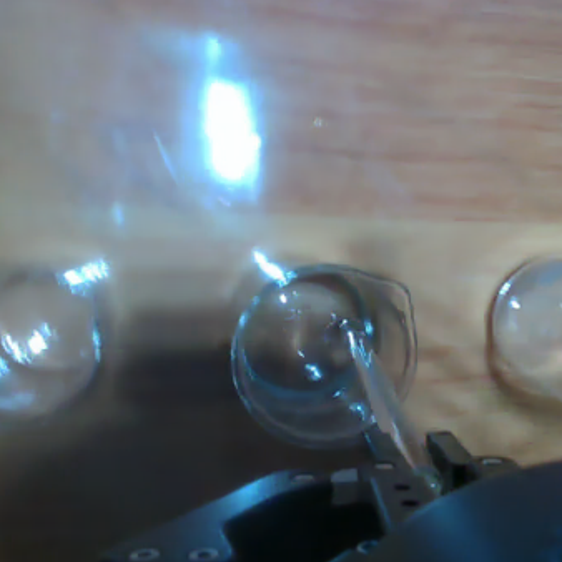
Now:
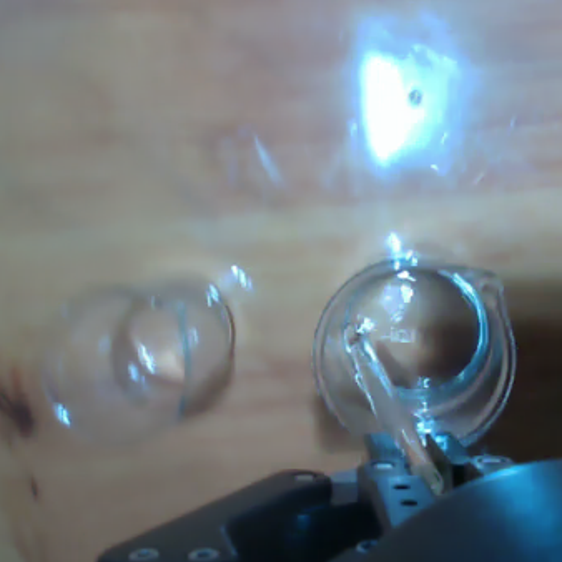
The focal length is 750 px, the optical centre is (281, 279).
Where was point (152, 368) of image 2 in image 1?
[16, 353]
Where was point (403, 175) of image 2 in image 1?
[294, 191]
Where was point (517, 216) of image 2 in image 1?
[391, 242]
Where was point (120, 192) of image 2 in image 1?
out of view
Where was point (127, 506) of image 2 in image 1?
out of view
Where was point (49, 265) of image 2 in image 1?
out of view
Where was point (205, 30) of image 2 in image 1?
[115, 15]
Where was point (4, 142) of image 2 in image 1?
out of view
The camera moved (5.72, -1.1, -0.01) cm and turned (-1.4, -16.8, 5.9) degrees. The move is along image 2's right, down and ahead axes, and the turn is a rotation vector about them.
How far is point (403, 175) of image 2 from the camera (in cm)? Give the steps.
In image 1: (294, 191)
Lens distortion: small
With the camera's turn undone = (294, 191) rotated by (1.4, 16.8, -5.9) degrees = (511, 155)
Shift in x = 511 - 403 = 108 px
Pixels from centre = 511 - 281 = 230 px
Depth = (focal length · move right - pixels from centre · move ahead) / shift = (750 · 5.72 - 230 · (-0.01)) / 108 = (4290 - (-2.3)) / 108 = 4292.3 / 108 = 39.7 cm
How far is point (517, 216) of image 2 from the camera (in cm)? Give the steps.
In image 1: (391, 242)
Lens distortion: small
With the camera's turn undone = (391, 242) rotated by (1.4, 16.8, -5.9) degrees = (627, 195)
Shift in x = 627 - 517 = 110 px
Pixels from centre = 627 - 281 = 346 px
Depth = (focal length · move right - pixels from centre · move ahead) / shift = (750 · 5.72 - 346 · (-0.01)) / 110 = (4290 - (-3.46)) / 110 = 4293.46 / 110 = 39.0 cm
